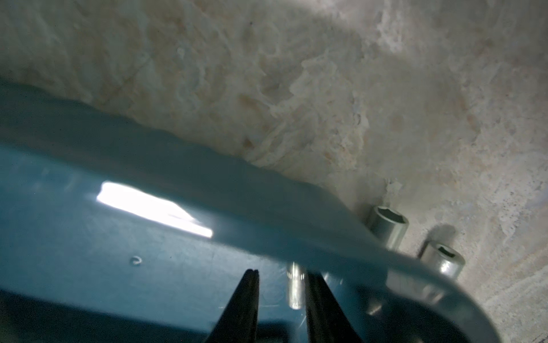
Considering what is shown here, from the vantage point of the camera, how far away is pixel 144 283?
0.108 m

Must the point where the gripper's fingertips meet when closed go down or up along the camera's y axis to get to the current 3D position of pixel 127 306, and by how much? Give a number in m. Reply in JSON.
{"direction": "down", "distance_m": 0.024}

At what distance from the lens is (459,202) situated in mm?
109

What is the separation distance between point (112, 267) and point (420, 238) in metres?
0.174

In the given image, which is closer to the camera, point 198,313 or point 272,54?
point 272,54

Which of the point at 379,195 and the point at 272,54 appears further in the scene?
the point at 379,195

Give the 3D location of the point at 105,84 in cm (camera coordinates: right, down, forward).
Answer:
(-7.1, -3.3, 7.9)

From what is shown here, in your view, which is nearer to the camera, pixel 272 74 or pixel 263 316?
pixel 272 74

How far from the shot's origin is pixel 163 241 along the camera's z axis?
10.0 centimetres

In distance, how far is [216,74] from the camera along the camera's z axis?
8.1cm

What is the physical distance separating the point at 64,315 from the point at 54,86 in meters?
0.117

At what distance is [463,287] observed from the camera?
13.0 centimetres

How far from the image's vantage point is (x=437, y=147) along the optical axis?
0.321 ft

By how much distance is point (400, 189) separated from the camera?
4.08 inches

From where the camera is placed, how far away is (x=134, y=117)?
0.273 ft

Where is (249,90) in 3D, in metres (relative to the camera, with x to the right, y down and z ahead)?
(-0.012, -0.032, 0.083)

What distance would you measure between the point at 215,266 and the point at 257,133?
7.3 cm

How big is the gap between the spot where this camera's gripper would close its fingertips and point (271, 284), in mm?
22

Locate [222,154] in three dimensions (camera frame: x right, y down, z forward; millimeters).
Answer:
(-26, -7, 91)

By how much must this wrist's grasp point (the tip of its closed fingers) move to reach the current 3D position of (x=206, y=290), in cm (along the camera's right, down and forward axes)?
(-4.2, 1.5, 1.7)

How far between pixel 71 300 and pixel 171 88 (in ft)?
0.410

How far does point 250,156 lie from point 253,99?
24 mm

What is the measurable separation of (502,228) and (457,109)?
0.083 meters

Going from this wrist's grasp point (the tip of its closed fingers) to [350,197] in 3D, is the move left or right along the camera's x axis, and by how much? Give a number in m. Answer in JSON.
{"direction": "right", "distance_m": 0.039}

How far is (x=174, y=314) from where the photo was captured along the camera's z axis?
11.6cm
